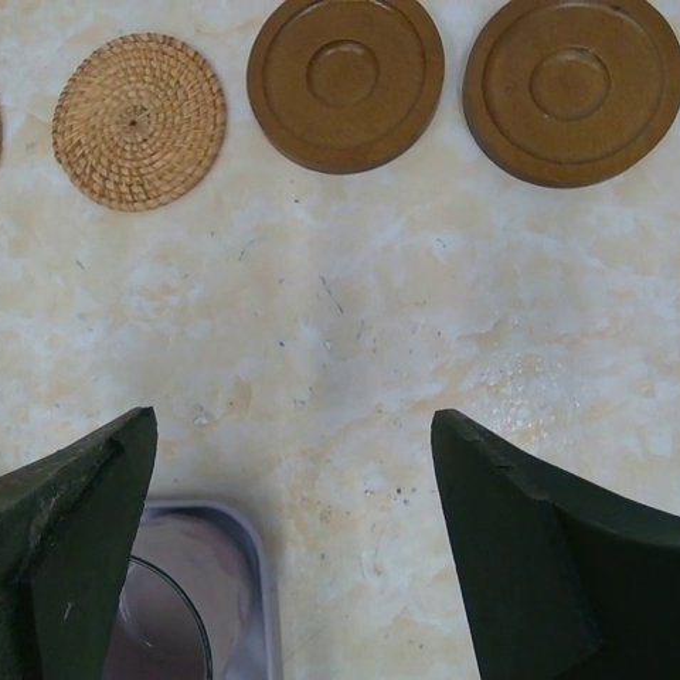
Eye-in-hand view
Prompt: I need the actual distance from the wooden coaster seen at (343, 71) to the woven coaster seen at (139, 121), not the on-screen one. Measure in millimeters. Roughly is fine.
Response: 122

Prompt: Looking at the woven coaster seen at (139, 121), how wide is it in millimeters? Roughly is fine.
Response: 105

